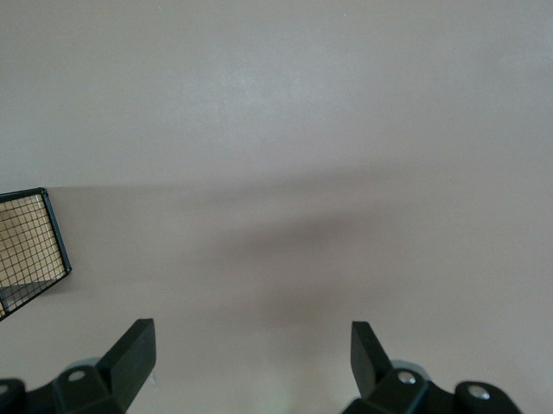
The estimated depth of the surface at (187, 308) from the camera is 61.9 centimeters.
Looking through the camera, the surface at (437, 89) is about 53.8 centimeters away.
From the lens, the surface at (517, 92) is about 54.2 centimeters away.
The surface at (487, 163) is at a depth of 56.7 centimeters.
